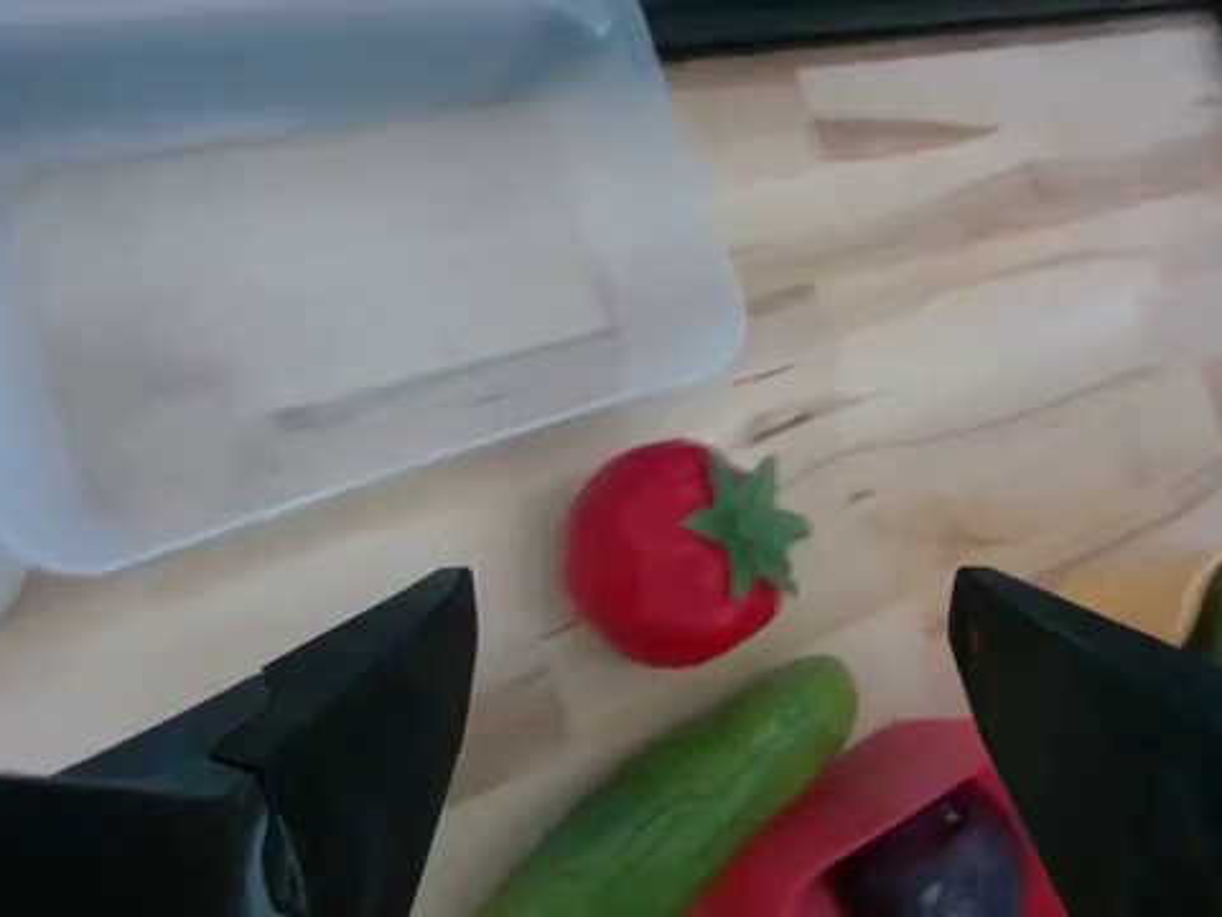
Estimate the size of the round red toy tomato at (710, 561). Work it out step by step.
Actual span ≈ 6.6 cm
Edges: (569, 531), (793, 579)
Apparent span = sqrt((793 - 569)^2 + (579 - 531)^2) = 229 px
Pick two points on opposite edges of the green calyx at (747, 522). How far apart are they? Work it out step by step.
Actual span ≈ 3.5 cm
Edges: (747, 475), (747, 594)
Apparent span = 594 - 475 = 119 px
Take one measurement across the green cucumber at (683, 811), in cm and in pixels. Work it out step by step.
Actual span ≈ 4.0 cm
Edges: (632, 760), (730, 857)
Apparent span = sqrt((730 - 632)^2 + (857 - 760)^2) = 138 px
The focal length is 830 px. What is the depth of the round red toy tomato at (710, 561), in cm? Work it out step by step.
Distance = focal length * actual span / apparent span = 830 * 6.6 / 229 = 23.9 cm
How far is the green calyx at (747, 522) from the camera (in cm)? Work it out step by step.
Distance = focal length * actual span / apparent span = 830 * 3.5 / 119 = 24.4 cm
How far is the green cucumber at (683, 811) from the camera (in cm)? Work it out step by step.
Distance = focal length * actual span / apparent span = 830 * 4.0 / 138 = 24.1 cm
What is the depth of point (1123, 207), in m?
0.407
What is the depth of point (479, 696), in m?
0.261
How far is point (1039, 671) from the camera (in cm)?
8.6
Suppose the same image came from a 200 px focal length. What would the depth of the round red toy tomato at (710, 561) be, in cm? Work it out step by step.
Distance = focal length * actual span / apparent span = 200 * 6.6 / 229 = 5.8 cm
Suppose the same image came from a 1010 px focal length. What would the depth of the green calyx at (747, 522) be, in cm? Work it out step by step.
Distance = focal length * actual span / apparent span = 1010 * 3.5 / 119 = 29.7 cm
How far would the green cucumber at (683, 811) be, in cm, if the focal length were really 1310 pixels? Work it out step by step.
Distance = focal length * actual span / apparent span = 1310 * 4.0 / 138 = 38.0 cm
